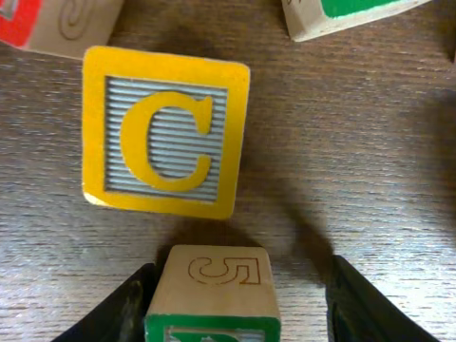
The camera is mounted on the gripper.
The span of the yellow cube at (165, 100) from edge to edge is 31 mm.
